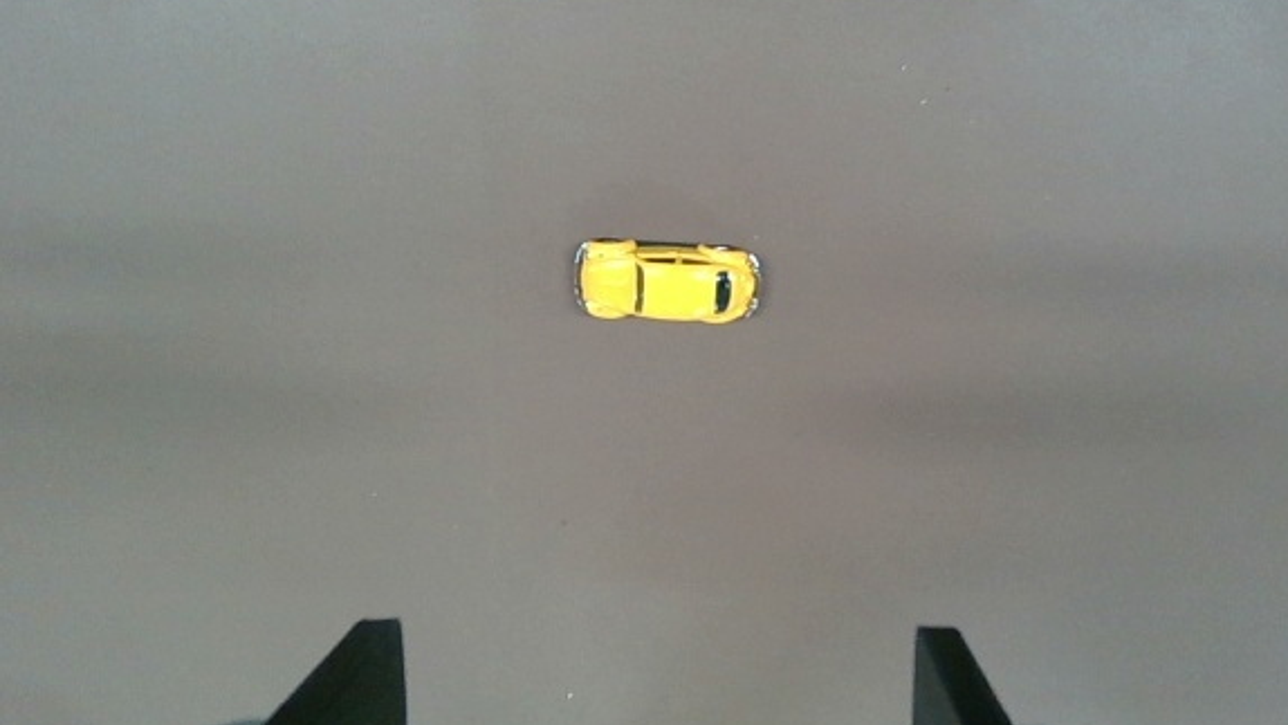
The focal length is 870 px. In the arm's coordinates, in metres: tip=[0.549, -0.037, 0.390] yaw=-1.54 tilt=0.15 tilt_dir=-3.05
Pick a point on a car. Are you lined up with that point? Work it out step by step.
Car: at (669, 283)
Where the gripper would land: (692, 269)
Gap right in the picture: about -0.013 m
Gap up in the picture: about -0.008 m
Picture right, in the arm's axes = (cos(yaw), sin(yaw)) = (cos(-1.54), sin(-1.54)) = (0.031, -1.000)
Picture up, in the arm's axes = (-sin(yaw), cos(yaw)) = (1.000, 0.031)
Move = gap right * picture right + gap up * picture up = -0.013 * (0.031, -1.000) + (-0.008) * (1.000, 0.031) = (-0.008, 0.013) m
New position = tip + move = (0.549, -0.037) + (-0.008, 0.013) = (0.541, -0.024) m
Length of the move = sqrt((-0.008)^2 + 0.013^2) = 0.015 m
Lined up (within 0.02 m)? 0.015 < 0.02, so yes
